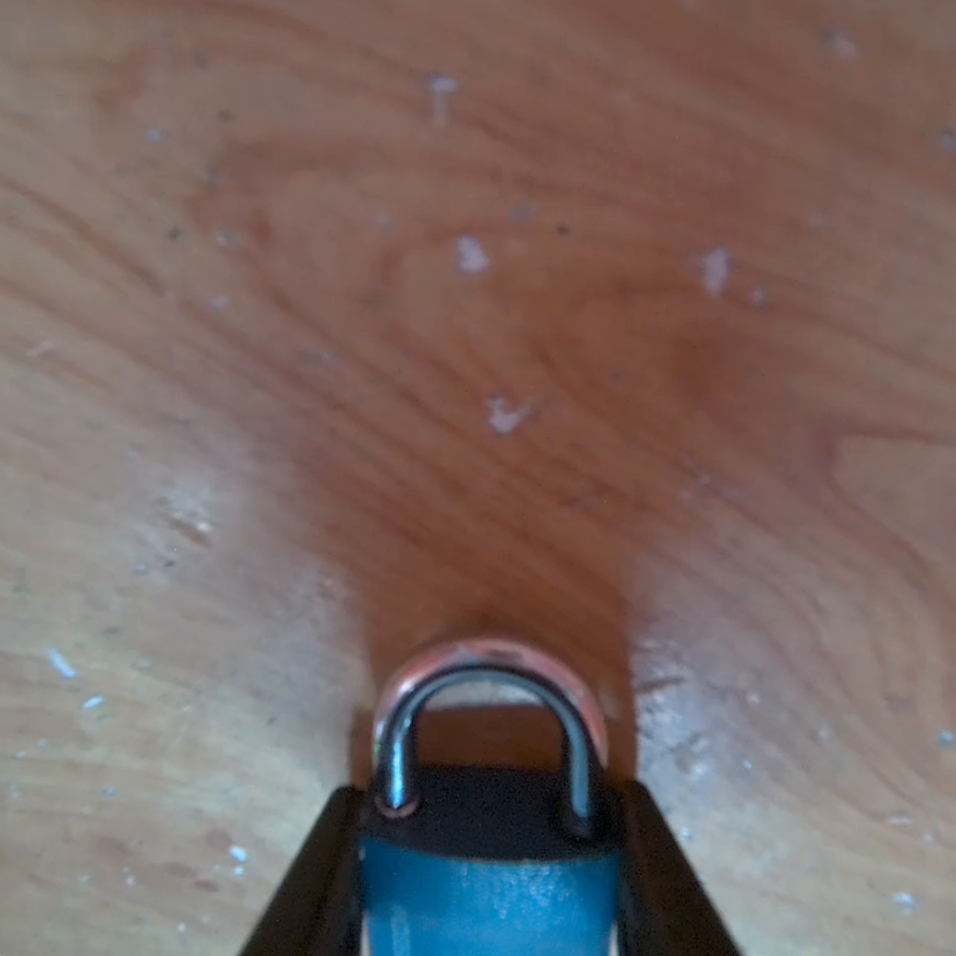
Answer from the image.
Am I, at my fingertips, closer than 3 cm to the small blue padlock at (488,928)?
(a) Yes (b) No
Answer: a
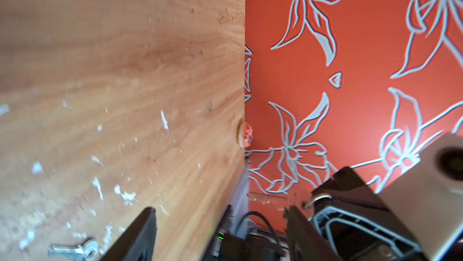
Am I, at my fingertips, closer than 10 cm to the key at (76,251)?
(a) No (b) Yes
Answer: a
